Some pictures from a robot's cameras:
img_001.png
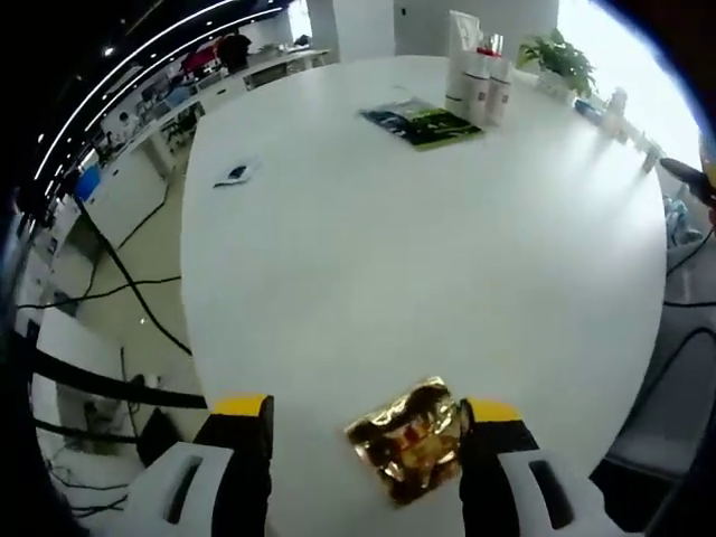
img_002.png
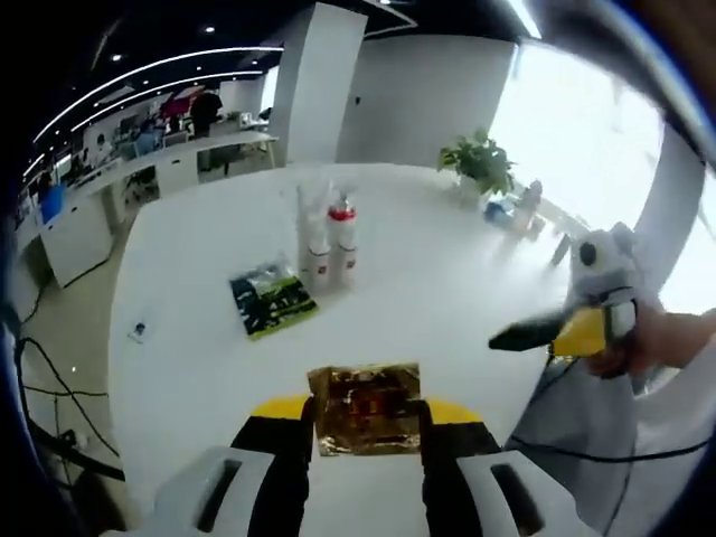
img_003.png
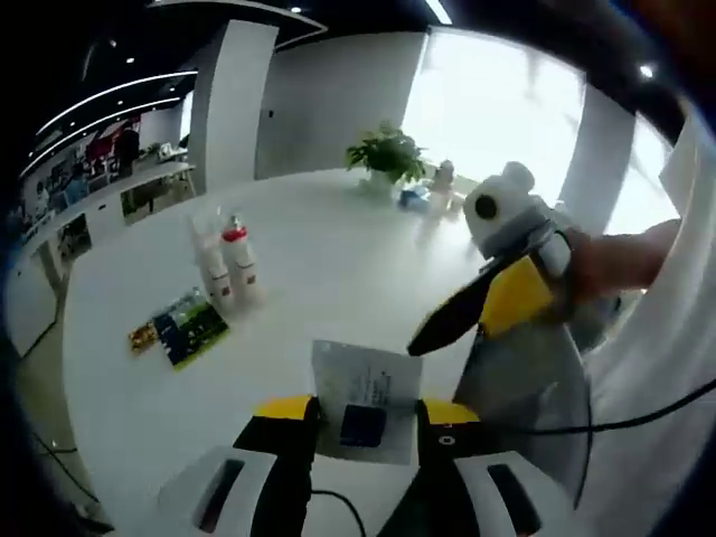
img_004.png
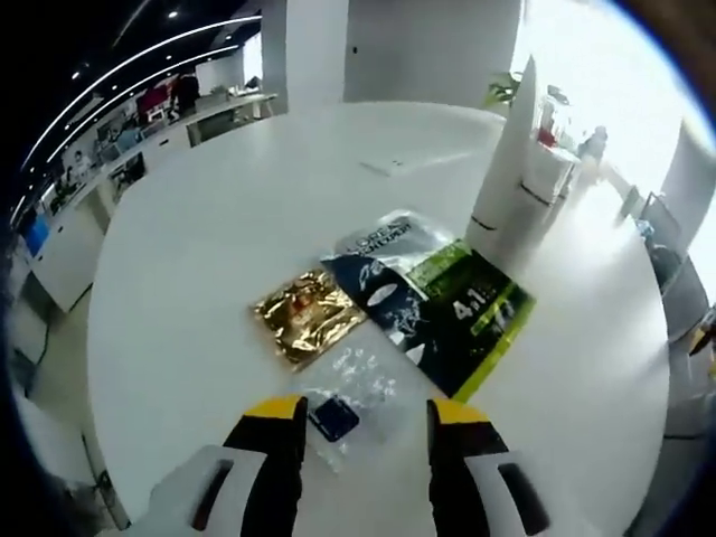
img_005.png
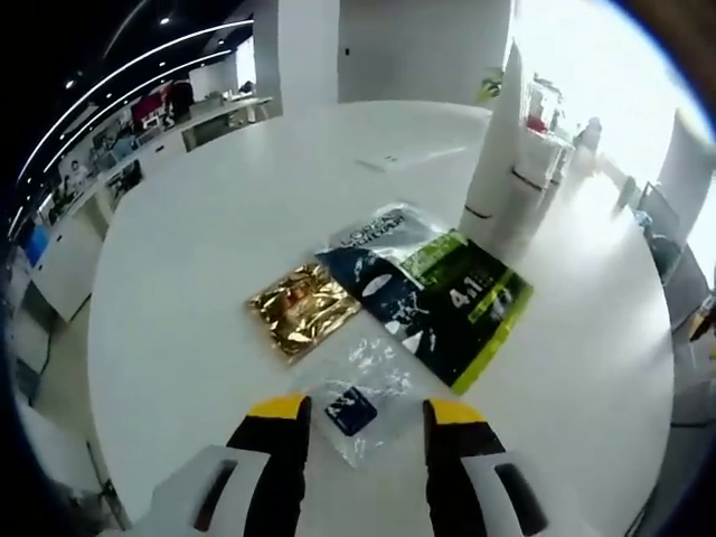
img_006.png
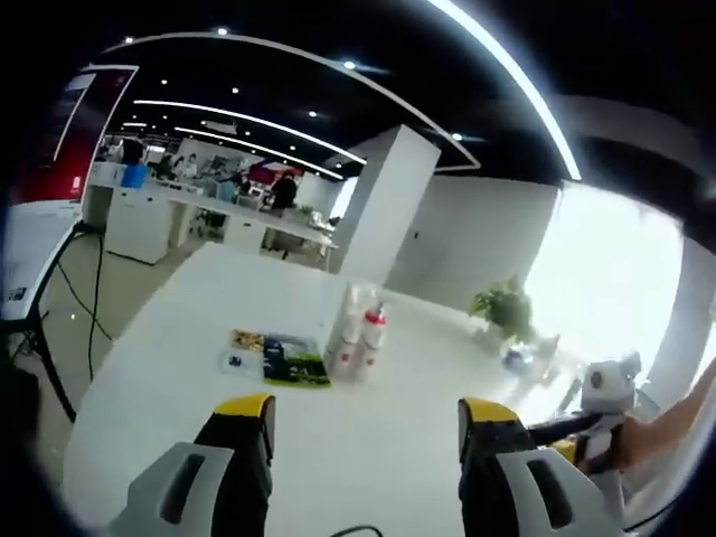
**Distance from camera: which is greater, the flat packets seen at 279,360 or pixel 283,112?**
Pixel 283,112, it's more distant.

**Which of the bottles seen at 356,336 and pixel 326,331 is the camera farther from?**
Pixel 326,331 sits farther back.

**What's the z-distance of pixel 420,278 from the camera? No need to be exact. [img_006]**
I'd estimate 135 inches.

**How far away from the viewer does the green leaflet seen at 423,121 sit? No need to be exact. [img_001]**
Its depth is about 10 inches.

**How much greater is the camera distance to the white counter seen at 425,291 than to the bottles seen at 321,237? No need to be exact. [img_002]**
5 inches.

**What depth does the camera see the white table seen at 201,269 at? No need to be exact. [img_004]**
Roughly 7 inches from the viewpoint.

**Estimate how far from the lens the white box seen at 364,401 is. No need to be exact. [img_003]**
Looks like 4 inches.

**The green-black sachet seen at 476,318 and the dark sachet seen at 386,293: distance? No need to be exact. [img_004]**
About 3 inches, straight-line.

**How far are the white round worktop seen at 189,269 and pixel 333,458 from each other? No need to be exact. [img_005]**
Roughly 8 inches in a straight line.

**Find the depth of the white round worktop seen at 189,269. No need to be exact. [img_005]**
Its depth is about 7 inches.

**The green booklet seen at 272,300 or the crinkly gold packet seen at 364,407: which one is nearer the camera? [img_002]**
The crinkly gold packet is nearer the lens.

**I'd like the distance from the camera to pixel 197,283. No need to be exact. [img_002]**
Somewhere near 14 inches.

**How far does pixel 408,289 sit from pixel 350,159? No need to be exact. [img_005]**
About 10 inches, straight-line.

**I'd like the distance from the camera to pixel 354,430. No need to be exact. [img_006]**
The depth is 13 inches.

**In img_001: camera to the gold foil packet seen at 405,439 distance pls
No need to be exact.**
That's 5 inches.

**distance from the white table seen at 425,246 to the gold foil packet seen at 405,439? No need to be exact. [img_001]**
Close to 5 inches.

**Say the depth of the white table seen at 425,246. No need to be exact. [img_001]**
Estimated at 7 inches.

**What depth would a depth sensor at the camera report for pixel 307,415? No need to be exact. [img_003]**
3 inches from the camera.

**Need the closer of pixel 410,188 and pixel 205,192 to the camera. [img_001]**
The closer one is pixel 410,188.

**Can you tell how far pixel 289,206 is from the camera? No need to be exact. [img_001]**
Roughly 8 inches from the viewpoint.

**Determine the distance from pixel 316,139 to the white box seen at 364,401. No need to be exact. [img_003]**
Somewhere around 122 inches.

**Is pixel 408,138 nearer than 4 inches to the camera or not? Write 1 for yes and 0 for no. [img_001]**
0

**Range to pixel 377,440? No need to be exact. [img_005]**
The depth is 4 inches.

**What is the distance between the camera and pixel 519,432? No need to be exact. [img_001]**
Pixel 519,432 sits about 3 inches away.

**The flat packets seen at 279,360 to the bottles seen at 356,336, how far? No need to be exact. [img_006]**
I'd say 6 inches.

